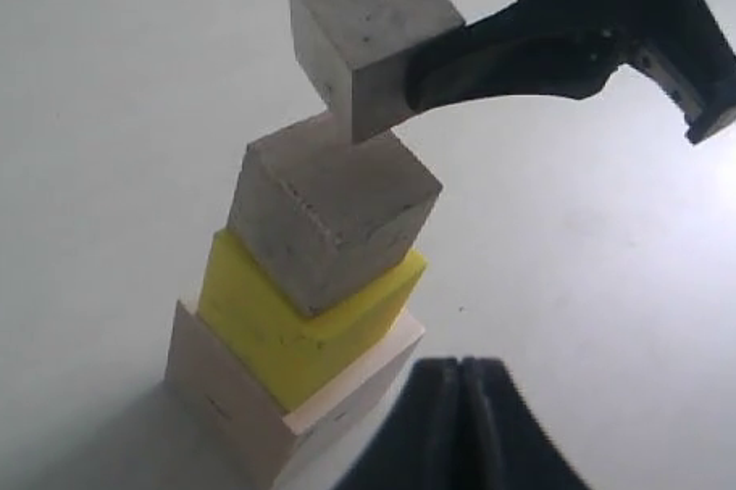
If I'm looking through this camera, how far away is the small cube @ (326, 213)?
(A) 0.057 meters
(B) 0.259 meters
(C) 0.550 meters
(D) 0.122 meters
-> (B) 0.259 meters
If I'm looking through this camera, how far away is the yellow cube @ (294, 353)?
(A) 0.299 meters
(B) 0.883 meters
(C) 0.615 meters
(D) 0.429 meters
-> (A) 0.299 meters
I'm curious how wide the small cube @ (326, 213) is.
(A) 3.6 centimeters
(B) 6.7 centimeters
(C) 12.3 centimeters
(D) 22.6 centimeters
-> (B) 6.7 centimeters
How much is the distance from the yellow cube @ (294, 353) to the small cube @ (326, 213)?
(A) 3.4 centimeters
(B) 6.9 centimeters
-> (B) 6.9 centimeters
